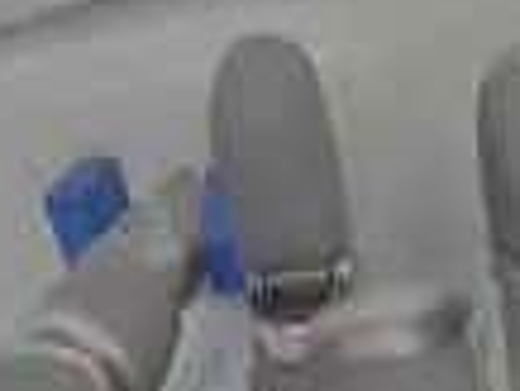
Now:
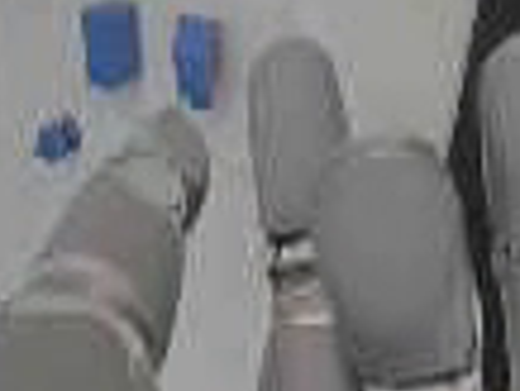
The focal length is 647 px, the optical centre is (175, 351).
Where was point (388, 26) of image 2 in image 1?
[498, 40]
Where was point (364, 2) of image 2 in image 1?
[454, 20]
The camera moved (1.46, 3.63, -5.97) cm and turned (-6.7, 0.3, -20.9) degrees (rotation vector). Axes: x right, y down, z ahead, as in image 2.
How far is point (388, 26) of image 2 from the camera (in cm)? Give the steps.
Match in image 1: (498, 40)
Lens distortion: too large to triangulate
Depth ≈ 15.7 cm
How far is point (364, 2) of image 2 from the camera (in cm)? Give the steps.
Match in image 1: (454, 20)
Lens distortion: too large to triangulate
Depth ≈ 15.9 cm
